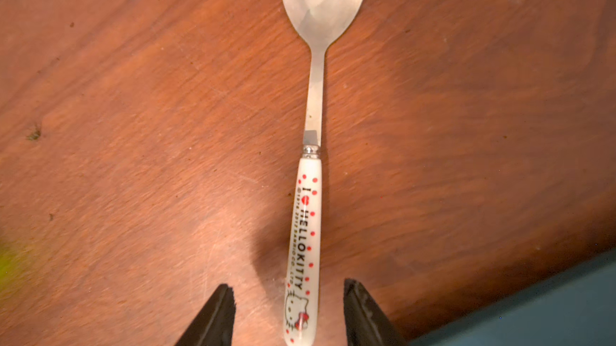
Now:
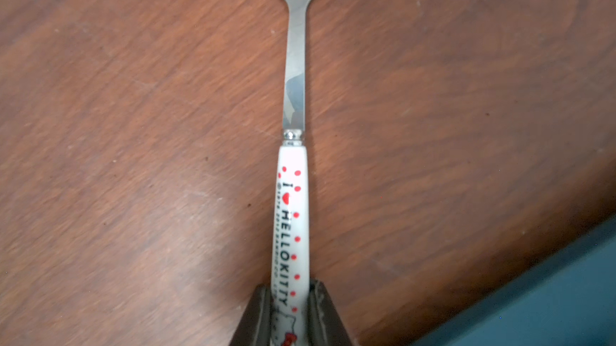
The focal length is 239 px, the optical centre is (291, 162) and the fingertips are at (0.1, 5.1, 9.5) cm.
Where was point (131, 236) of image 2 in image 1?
[195, 208]
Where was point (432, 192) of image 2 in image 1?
[449, 200]
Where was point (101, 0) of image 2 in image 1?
[196, 28]
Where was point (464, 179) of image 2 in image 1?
[480, 192]
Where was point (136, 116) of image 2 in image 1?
[210, 115]
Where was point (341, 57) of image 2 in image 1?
[376, 80]
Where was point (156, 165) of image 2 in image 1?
[221, 154]
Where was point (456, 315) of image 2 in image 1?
[464, 316]
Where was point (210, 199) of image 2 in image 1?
[258, 186]
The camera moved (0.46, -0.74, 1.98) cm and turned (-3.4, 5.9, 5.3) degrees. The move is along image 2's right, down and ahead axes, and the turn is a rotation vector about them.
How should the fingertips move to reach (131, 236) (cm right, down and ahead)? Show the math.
In image 1: (195, 208)
Lens distortion: small
Without the rotation = (195, 208) rotated by (3.4, -5.9, -5.3) degrees = (171, 205)
Shift in x = 171 − 131 = 40 px
Pixels from centre = 171 − 291 = -120 px
Depth = (focal length × move right − pixels from centre × move ahead) ÷ shift = (239 × 0.46 − (-120) × 1.98) ÷ 40 = (109.94 − (-237.6)) ÷ 40 = 347.54 ÷ 40 = 8.7 cm
Right of the camera ≈ -5.8 cm
Down from the camera ≈ 2.5 cm
From the fingertips = (right, down, depth) − fingertips = (-5.8, 2.5, 8.7) − (0.1, 5.1, 9.5) = (-5.9, -2.6, -0.8) cm
Would closing now pinch that exact spot? no
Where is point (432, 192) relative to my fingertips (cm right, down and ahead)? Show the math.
In image 1: (449, 200)
Lens distortion: small
Without the rotation = (449, 200) rotated by (3.4, -5.9, -5.3) degrees = (417, 171)
Shift in y = 171 − 192 = -21 px
Pixels from centre = 171 − 162 = 9 px
Depth = (focal length × move down − pixels from centre × move ahead) ÷ shift = (239 × (-0.74) − 9 × 1.98) ÷ (-21) = (-176.86 − 17.82) ÷ (-21) = -194.68 ÷ (-21) = 9.3 cm
Right of the camera = (x − centre x) × depth ÷ focal length = (432 − 291) × 9.3 ÷ 239 = 5.5 cm
Down from the camera = (y − centre y) × depth ÷ focal length = (192 − 162) × 9.3 ÷ 239 = 1.2 cm
From the fingertips = (right, down, depth) − fingertips = (5.5, 1.2, 9.3) − (0.1, 5.1, 9.5) = (5.4, -3.9, -0.2) cm
Would closing now pinch that exact spot? no
